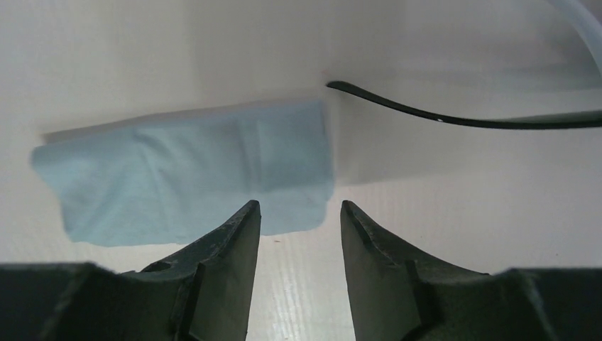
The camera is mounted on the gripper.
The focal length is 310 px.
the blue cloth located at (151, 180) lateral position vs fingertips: Left: 7.8 centimetres.
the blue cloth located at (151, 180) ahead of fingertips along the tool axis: 1.6 centimetres.
